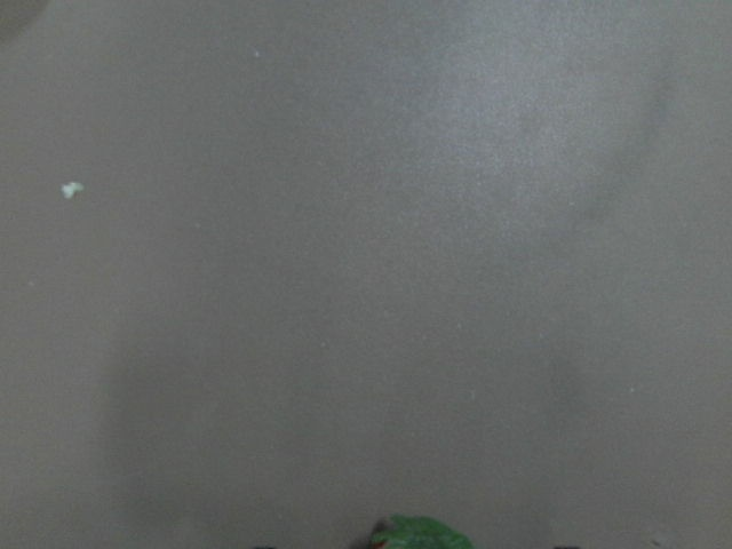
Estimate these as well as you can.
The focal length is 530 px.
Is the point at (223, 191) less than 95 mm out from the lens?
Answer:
No
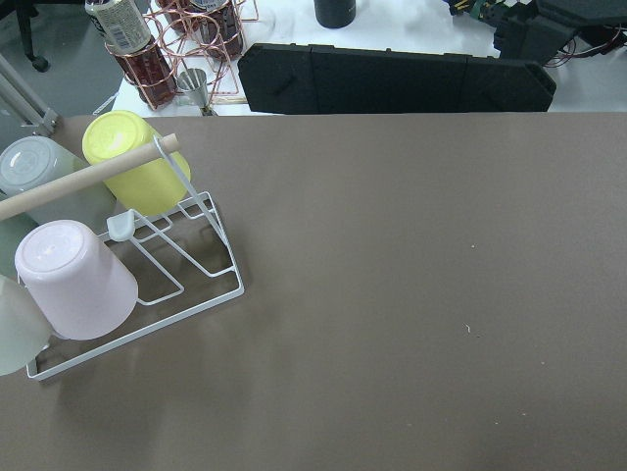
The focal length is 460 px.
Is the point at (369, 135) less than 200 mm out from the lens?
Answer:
No
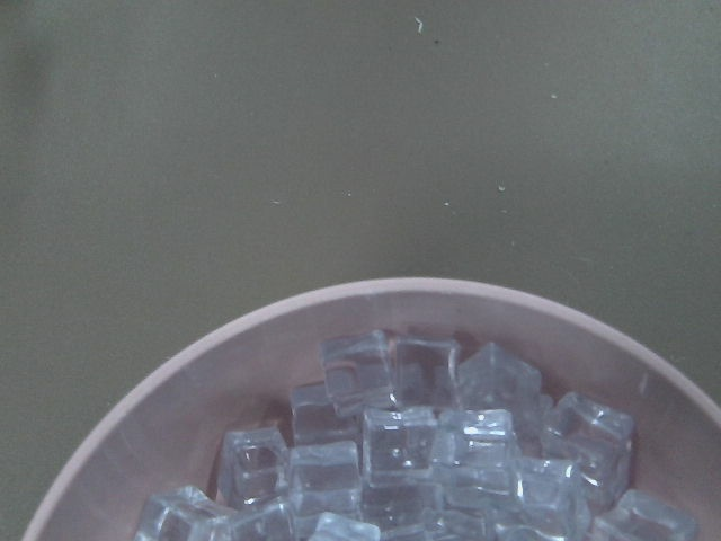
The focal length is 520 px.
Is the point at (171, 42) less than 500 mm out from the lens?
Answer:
Yes
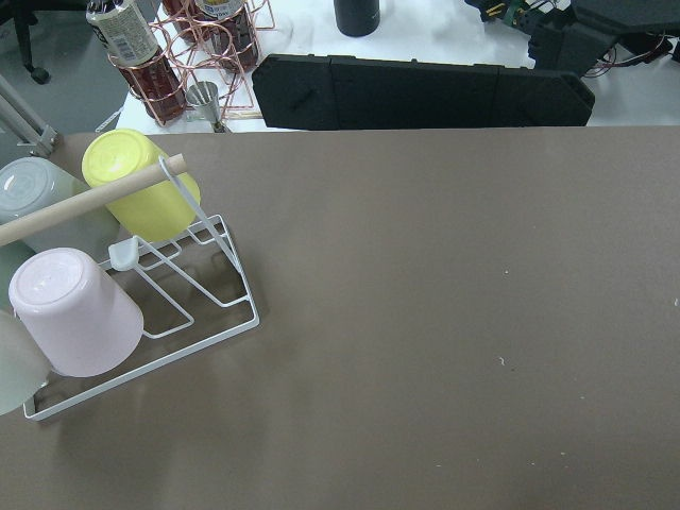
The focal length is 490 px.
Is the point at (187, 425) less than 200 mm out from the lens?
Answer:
No
